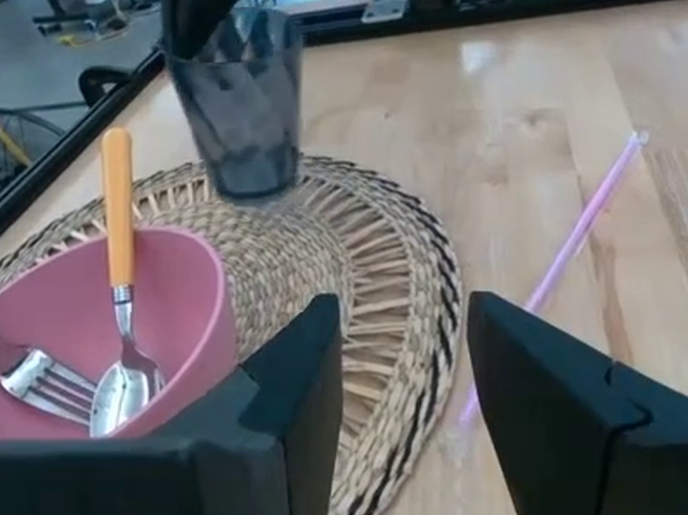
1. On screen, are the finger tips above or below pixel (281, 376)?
Above
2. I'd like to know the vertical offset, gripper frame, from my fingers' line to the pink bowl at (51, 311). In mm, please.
104 mm down
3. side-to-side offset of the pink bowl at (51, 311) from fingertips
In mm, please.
179 mm left
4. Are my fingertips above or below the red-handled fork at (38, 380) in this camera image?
Above
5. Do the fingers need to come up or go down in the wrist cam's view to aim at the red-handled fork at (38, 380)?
Down
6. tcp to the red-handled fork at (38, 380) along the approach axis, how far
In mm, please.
153 mm
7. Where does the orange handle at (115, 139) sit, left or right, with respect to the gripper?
Left
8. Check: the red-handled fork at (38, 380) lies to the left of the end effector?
Yes
